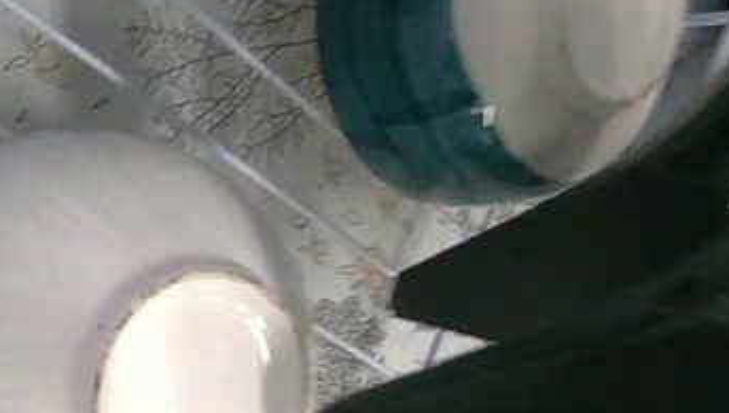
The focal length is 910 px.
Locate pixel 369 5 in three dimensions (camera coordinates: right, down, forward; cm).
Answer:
(0.0, -5.5, 26.8)

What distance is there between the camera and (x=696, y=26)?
460 mm

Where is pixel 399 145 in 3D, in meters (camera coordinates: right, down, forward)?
(0.009, -0.017, 0.278)

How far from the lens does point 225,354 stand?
0.189m

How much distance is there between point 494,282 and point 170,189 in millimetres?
108

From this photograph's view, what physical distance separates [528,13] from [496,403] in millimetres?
117

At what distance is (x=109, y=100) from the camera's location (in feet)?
0.881

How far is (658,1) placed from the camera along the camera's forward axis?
28.8 centimetres

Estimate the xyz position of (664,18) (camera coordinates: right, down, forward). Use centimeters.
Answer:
(8.3, -5.2, 29.1)

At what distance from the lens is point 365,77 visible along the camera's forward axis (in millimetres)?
272

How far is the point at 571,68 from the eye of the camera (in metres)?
0.264

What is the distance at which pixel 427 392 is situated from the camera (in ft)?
0.581

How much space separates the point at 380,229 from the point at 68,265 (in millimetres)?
175

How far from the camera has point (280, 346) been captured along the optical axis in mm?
200

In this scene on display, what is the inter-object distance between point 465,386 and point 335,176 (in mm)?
161

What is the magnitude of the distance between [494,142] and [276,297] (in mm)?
90

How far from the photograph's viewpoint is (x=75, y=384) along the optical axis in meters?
0.171

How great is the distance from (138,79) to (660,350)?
0.573 ft
